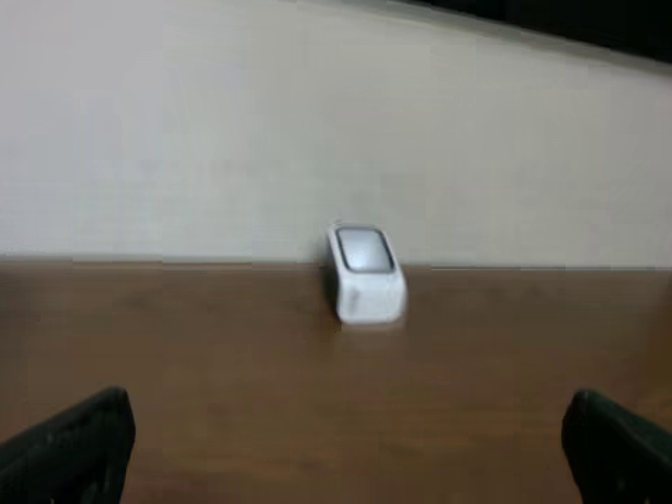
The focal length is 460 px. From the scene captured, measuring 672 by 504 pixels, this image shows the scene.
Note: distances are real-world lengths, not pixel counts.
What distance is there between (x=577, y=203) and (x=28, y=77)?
83.3 centimetres

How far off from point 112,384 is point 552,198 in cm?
71.9

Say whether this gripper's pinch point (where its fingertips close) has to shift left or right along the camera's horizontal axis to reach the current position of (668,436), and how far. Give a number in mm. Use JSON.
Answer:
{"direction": "right", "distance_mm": 52}

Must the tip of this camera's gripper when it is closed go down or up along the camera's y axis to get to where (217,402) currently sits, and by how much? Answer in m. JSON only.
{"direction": "down", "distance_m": 0.109}

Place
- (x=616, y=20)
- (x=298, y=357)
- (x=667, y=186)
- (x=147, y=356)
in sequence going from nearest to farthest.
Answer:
(x=147, y=356), (x=298, y=357), (x=616, y=20), (x=667, y=186)

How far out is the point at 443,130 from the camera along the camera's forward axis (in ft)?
2.166

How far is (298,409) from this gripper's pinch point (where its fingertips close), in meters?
0.370

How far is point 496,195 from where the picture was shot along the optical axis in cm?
74.5

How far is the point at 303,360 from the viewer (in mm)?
506

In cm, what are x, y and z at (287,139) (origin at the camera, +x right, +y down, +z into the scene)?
(-6.4, -14.9, 60.4)

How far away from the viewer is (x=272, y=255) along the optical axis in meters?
0.682

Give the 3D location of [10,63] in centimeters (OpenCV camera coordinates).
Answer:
(-34.4, -19.9, 48.2)

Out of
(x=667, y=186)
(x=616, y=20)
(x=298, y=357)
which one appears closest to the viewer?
(x=298, y=357)

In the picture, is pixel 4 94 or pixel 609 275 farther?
pixel 609 275

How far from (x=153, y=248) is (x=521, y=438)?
0.509 meters

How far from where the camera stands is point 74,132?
1.738 feet

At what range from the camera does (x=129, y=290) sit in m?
0.560

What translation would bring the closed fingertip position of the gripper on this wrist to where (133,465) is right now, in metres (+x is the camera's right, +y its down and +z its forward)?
(-0.162, 0.136, 0.267)

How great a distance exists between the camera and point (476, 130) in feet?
2.218

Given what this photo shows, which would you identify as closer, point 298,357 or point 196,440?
point 196,440

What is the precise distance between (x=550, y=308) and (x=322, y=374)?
42.1 centimetres

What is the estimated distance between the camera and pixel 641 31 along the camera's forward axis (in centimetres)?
74.3

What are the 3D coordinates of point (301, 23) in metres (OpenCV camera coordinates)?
(-0.041, -0.272, 0.540)

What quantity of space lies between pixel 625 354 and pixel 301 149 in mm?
539

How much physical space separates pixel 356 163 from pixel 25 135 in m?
0.402

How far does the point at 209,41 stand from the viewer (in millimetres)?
522

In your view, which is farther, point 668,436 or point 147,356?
point 147,356
